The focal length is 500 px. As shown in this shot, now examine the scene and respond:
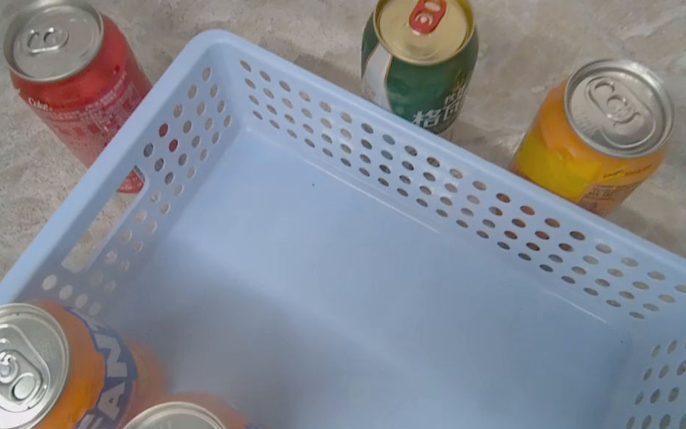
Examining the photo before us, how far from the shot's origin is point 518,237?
0.996 ft

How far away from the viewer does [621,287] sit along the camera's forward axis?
0.937ft

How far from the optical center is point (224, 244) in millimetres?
352

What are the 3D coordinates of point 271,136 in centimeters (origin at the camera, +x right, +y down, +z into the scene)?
(-5.3, -5.2, 37.8)

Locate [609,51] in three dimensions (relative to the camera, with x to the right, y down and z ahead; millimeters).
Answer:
(216, -121, 411)

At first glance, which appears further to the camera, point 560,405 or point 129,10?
point 129,10

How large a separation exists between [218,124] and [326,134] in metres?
0.080

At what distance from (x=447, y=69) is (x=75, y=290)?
0.797 feet

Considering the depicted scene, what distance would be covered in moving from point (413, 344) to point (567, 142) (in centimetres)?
14.7

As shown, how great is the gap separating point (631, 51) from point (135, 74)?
0.374 metres

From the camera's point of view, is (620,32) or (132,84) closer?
(132,84)

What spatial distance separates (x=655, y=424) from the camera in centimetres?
25.3

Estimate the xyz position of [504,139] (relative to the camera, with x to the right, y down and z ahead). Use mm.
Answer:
(123, -51, 381)

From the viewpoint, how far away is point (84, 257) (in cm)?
34.4

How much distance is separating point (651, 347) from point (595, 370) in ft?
0.113

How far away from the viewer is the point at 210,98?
1.107ft

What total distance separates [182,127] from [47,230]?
0.097 meters

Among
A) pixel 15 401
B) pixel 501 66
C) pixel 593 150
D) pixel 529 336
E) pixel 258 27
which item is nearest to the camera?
pixel 15 401

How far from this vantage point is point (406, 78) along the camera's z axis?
0.276m

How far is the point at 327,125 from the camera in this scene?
32.8 centimetres

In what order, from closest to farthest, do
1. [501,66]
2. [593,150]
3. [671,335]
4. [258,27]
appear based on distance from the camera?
[593,150] → [671,335] → [501,66] → [258,27]

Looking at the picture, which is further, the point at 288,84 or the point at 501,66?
the point at 501,66

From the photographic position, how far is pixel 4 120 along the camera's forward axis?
15.98 inches
